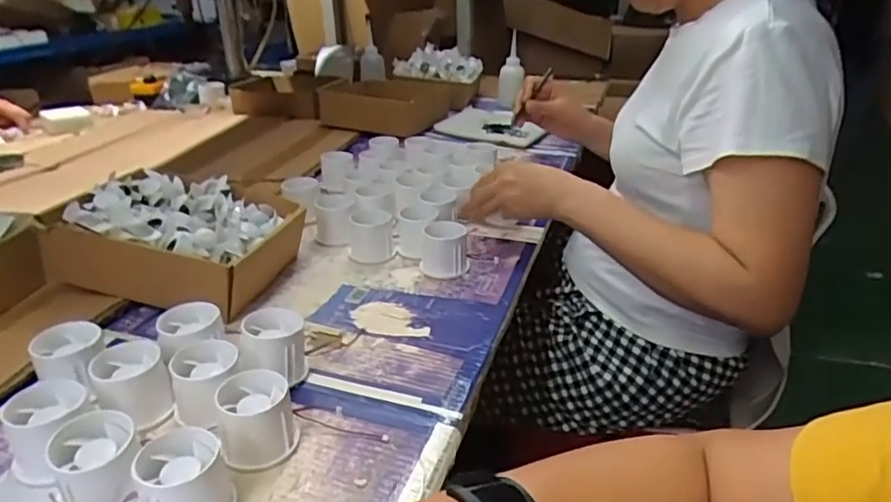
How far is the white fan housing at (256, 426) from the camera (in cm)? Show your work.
Endpoints: (255, 369), (255, 471)
Physical size ≈ 7.5 cm
Apparent size = 471 - 369 = 102 px
Focal length ≈ 590 px
Depth = focal length · physical size / apparent size = 590 · 7.5 / 102 = 43.4 cm
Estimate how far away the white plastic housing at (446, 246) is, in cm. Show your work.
Endpoints: (444, 220), (444, 279)
Physical size ≈ 6.9 cm
Apparent size = 279 - 220 = 59 px
Depth = focal length · physical size / apparent size = 590 · 6.9 / 59 = 69.0 cm
